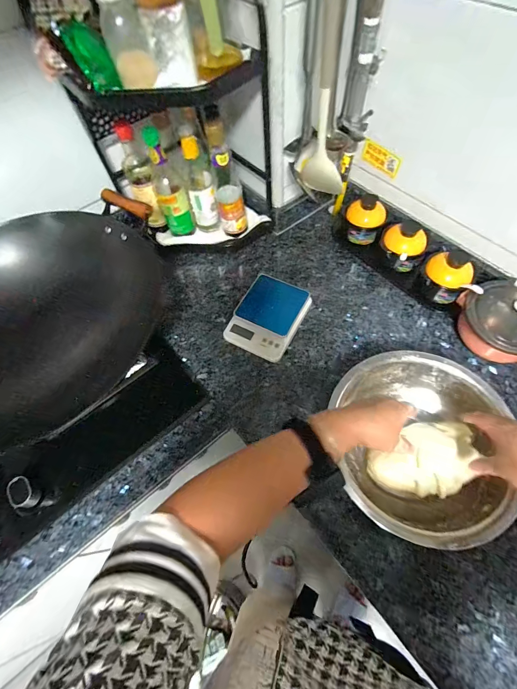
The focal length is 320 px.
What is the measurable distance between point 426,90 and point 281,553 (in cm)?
140.5

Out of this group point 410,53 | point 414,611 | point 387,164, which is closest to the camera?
point 414,611

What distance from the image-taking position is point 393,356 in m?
0.547

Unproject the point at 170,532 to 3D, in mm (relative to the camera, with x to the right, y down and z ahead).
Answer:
(-75, 160, 271)

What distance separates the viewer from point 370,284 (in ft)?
2.394

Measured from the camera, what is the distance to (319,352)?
661 millimetres

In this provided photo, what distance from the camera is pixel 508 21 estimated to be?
1.680 feet

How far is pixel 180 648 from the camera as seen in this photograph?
0.212 meters

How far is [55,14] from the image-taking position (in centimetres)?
48.1

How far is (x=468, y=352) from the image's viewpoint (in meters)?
0.642

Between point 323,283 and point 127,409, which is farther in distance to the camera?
point 323,283

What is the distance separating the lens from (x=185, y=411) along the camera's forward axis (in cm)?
61.6

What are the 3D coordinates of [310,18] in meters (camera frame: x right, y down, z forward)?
(0.074, -0.467, 0.457)

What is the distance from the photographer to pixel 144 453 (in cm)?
58.4

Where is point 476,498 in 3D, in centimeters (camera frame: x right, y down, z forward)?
(33.6, 23.7, 49.1)

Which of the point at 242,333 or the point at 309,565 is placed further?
the point at 309,565

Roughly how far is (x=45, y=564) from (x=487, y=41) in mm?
1130

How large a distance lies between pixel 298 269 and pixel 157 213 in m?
0.373

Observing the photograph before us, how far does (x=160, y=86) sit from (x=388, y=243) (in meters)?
0.516

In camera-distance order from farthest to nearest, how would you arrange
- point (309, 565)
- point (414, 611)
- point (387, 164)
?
point (309, 565) → point (387, 164) → point (414, 611)

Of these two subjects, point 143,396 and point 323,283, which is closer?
point 143,396

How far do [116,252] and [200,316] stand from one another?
211 millimetres

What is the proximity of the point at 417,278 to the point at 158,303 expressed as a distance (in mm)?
582
